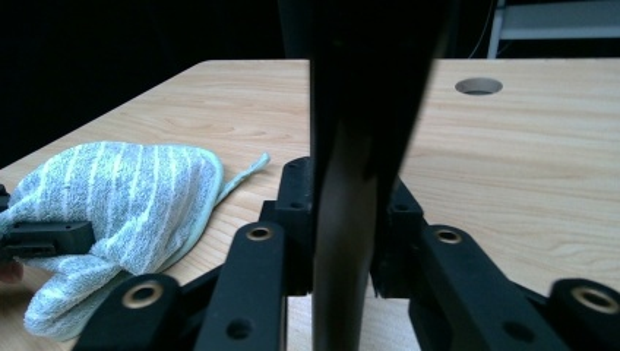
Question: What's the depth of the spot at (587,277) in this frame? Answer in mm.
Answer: 172 millimeters.

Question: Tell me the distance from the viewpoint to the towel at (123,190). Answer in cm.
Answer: 21.4 centimeters.

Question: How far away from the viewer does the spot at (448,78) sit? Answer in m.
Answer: 0.394 meters.

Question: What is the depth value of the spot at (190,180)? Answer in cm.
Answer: 24.1 centimeters.

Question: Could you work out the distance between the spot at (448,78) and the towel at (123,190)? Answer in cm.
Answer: 37.3 centimeters.

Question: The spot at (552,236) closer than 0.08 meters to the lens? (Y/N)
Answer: N.

